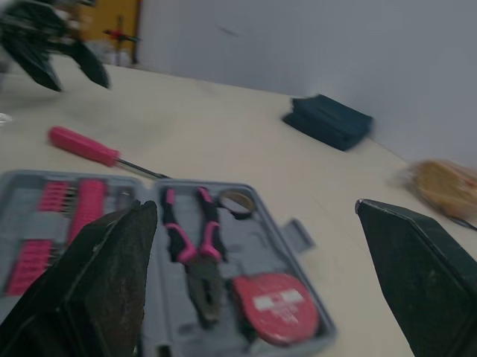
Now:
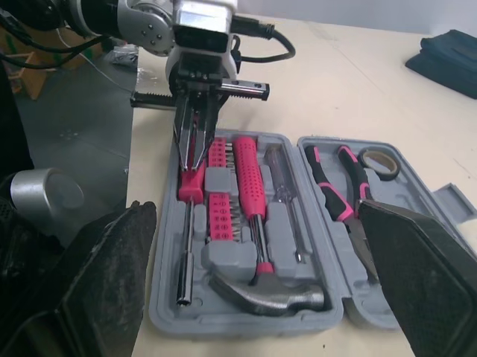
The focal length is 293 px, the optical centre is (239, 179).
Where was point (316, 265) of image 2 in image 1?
hidden
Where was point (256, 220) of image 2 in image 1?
hidden
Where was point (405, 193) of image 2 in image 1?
[258, 230]
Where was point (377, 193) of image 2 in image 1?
[227, 232]
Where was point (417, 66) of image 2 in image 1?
[291, 121]
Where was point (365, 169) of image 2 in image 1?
[219, 209]
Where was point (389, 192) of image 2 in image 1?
[242, 230]
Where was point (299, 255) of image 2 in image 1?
hidden
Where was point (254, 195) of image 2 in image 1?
hidden
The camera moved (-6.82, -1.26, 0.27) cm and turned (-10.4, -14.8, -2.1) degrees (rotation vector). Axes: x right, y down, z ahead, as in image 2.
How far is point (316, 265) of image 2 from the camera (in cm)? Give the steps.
In image 1: hidden, so can't triangulate
Depth ≈ 20.1 cm
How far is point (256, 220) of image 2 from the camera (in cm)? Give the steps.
In image 1: hidden, so can't triangulate
Depth ≈ 22.1 cm
